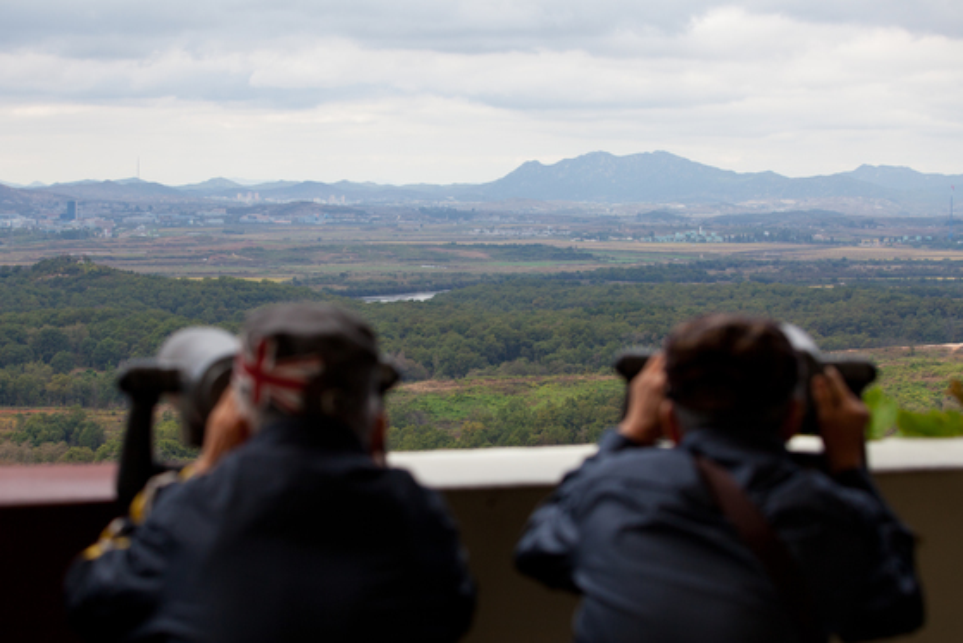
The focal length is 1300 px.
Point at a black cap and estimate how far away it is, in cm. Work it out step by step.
Pixel: (323, 345)
Edges: (248, 316), (397, 380)
Size in the image = √((397 - 248)² + (380 - 316)²) = 162 px
Real size ≈ 20.3 cm
Depth = focal length × real size / size in the image = 1300 × 20.3 / 162 = 162.9 cm
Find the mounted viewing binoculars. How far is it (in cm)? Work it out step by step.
Pixel: (808, 369)
Edges: (615, 362), (874, 373)
Size in the image = √((874 - 615)² + (373 - 362)²) = 259 px
Real size ≈ 39.7 cm
Depth = focal length × real size / size in the image = 1300 × 39.7 / 259 = 199.3 cm
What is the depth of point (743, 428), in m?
1.76
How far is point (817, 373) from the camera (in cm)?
194.5
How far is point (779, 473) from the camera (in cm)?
172.6
